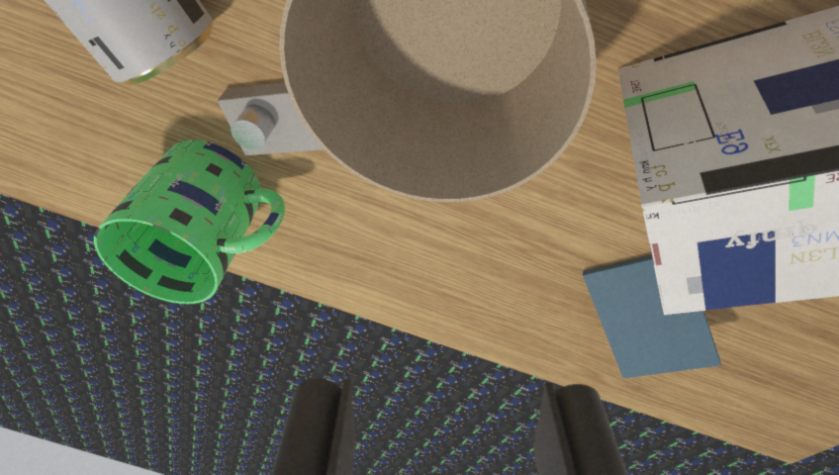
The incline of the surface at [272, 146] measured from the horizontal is 0°.
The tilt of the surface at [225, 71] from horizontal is 0°.
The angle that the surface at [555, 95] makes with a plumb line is 9°.
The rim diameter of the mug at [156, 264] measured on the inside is 8cm.
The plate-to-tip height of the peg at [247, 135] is 2cm.
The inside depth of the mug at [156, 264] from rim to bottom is 8cm.
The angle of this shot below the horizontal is 44°.
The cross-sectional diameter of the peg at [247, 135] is 2cm.
